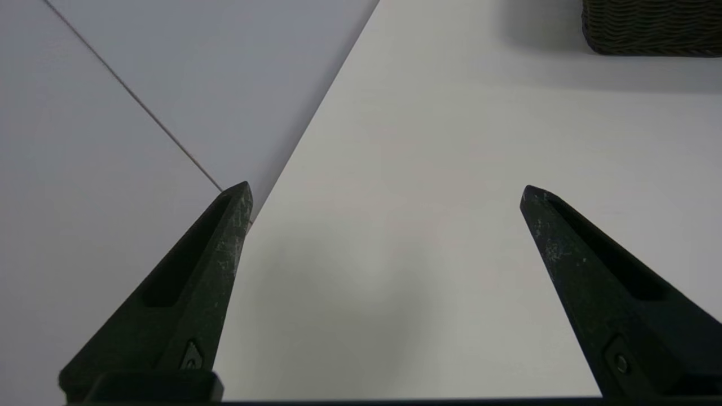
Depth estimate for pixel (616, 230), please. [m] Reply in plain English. Relative to the camera, pixel (616, 230) sits at a depth of 0.247 meters.
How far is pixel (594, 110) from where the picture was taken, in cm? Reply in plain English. The range from the camera to pixel (594, 110) is 30.7 centimeters.
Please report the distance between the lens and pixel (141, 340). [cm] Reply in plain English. The range from the camera to pixel (141, 340) is 6.6 centimeters.
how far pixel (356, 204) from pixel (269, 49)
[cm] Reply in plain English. distance from pixel (356, 204) to pixel (269, 49) is roughly 16.3 centimeters
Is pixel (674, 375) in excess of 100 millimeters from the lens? No.
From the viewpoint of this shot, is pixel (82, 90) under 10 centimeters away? No.
